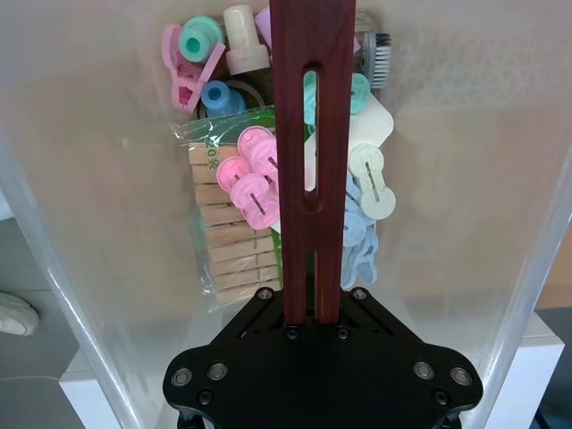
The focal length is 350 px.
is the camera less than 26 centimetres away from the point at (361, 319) Yes
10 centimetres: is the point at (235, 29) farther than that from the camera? Yes
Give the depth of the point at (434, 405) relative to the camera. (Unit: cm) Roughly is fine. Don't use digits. Ten centimetres
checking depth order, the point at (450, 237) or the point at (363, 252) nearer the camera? The point at (363, 252)
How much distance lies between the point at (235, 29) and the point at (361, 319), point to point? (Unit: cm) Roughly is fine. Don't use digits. Eighteen centimetres
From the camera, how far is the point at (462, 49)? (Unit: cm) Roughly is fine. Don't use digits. Twenty-four centimetres
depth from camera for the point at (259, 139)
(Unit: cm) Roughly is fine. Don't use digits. Twenty-two centimetres
